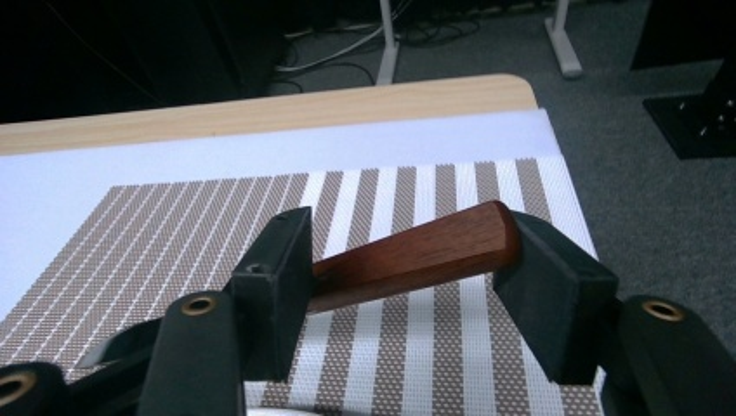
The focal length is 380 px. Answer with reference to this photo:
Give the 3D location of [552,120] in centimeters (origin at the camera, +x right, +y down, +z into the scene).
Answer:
(67.4, -31.8, 136.5)

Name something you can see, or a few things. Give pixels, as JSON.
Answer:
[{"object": "reddish wooden handle", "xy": [417, 255]}]

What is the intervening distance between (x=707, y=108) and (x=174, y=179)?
1.568m

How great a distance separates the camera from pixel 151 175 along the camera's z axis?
0.274 meters

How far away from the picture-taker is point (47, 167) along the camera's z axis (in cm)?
31.0

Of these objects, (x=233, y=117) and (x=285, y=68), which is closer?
(x=233, y=117)

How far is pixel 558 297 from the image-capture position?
0.073 meters

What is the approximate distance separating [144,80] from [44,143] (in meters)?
1.219

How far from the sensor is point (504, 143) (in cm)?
23.4

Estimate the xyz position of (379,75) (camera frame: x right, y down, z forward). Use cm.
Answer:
(5.2, -58.4, 166.2)

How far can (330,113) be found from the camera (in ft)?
1.075

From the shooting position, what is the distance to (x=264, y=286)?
7.0 cm

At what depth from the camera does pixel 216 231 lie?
22.4 cm

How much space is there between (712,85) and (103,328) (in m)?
1.639

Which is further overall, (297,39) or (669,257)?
(297,39)

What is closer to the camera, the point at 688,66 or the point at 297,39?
the point at 688,66

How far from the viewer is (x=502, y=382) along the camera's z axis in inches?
5.61

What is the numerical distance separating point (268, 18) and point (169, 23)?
1.822 feet
